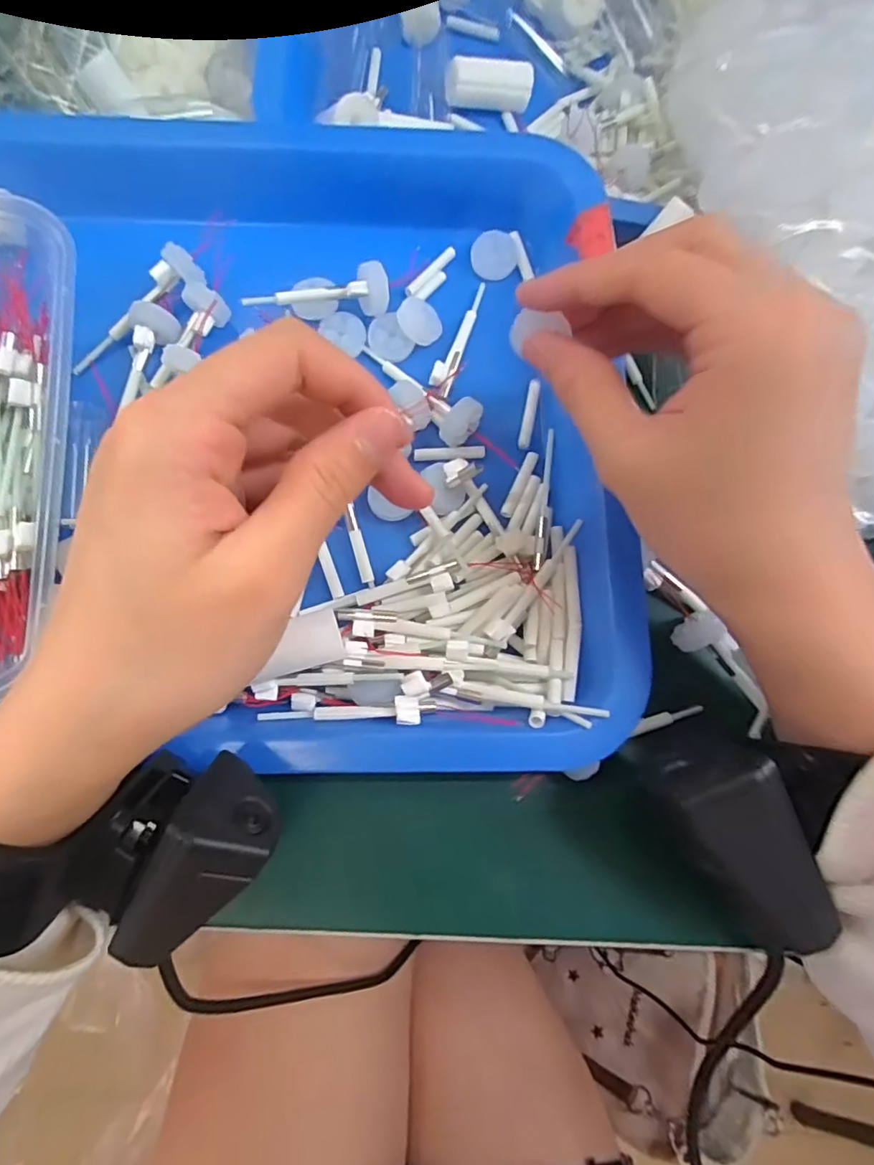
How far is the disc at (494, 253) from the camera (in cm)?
25.6
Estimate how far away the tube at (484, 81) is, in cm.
28.1
